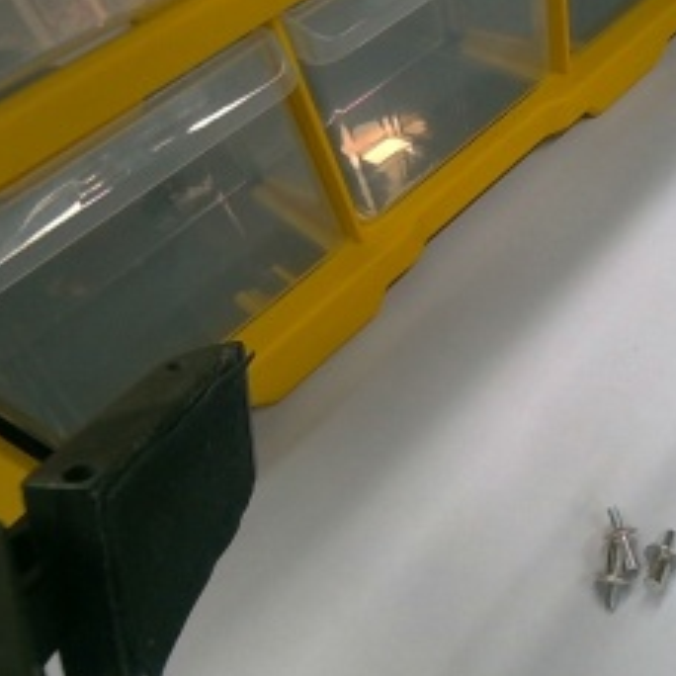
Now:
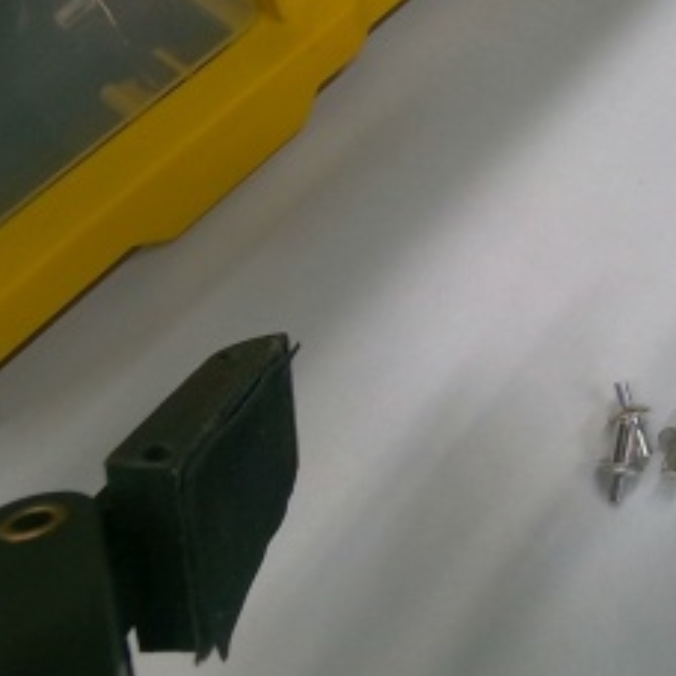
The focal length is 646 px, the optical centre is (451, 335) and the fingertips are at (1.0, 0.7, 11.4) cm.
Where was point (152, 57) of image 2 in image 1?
[271, 271]
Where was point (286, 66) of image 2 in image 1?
[364, 273]
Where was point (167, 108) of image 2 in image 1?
[280, 307]
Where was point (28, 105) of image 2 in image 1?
[188, 308]
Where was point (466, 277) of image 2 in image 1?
[492, 426]
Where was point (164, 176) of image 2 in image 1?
[274, 355]
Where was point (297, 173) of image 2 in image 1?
[371, 349]
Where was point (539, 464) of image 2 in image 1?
[547, 575]
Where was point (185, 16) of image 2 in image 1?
[295, 241]
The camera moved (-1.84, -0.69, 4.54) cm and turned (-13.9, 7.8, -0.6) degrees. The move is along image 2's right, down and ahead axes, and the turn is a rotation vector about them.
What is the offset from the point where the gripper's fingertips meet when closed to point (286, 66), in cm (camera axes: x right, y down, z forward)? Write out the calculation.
Match in image 1: (364, 273)
Lens distortion: small
Corrected for the turn = (364, 273) rotated by (13.9, -7.8, 0.6) degrees = (266, 102)
Shift in y = 102 - 66 = 36 px
Pixels from centre = 102 - 335 = -233 px
Depth = (focal length * move down - pixels from centre * move ahead) / shift = (646 * (-0.69) - (-233) * 4.54) / 36 = (-445.74 - (-1057.82)) / 36 = 612.08 / 36 = 17.0 cm
Right of the camera = (x - centre x) * depth / focal length = (286 - 451) * 17.0 / 646 = -4.3 cm
Down from the camera = (y - centre y) * depth / focal length = (66 - 335) * 17.0 / 646 = -7.1 cm
From the fingertips = (right, down, depth) - fingertips = (-4.3, -7.1, 17.0) - (1.0, 0.7, 11.4) = (-5.3, -7.8, 5.6) cm
Would closing now pinch that exact spot? no
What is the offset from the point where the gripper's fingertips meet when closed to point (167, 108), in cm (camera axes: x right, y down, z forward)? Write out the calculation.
Match in image 1: (280, 307)
Lens distortion: small
Corrected for the turn = (280, 307) rotated by (13.9, -7.8, 0.6) degrees = (173, 137)
Shift in y = 137 - 108 = 29 px
Pixels from centre = 137 - 335 = -198 px
Depth = (focal length * move down - pixels from centre * move ahead) / shift = (646 * (-0.69) - (-198) * 4.54) / 29 = (-445.74 - (-898.92)) / 29 = 453.18 / 29 = 15.6 cm
Right of the camera = (x - centre x) * depth / focal length = (167 - 451) * 15.6 / 646 = -6.9 cm
Down from the camera = (y - centre y) * depth / focal length = (108 - 335) * 15.6 / 646 = -5.5 cm
From the fingertips = (right, down, depth) - fingertips = (-6.9, -5.5, 15.6) - (1.0, 0.7, 11.4) = (-7.9, -6.2, 4.2) cm
Would closing now pinch that exact spot? no
